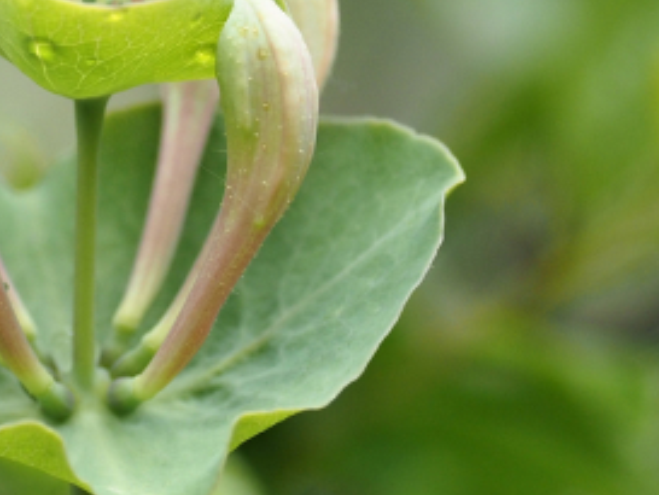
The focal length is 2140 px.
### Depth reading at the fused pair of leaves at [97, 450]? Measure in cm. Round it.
Measured from the camera, the fused pair of leaves at [97, 450] is 17 centimetres away.

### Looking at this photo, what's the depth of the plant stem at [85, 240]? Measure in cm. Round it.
The plant stem at [85, 240] has a depth from the camera of 17 centimetres.

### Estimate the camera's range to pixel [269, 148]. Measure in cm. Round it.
Along the camera's viewing axis, pixel [269, 148] is 16 centimetres out.

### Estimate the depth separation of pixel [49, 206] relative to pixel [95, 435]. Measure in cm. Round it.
The range offset of pixel [49, 206] beyond pixel [95, 435] is 3 centimetres.

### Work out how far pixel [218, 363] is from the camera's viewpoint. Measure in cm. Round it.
The estimated depth of pixel [218, 363] from the camera is 18 centimetres.

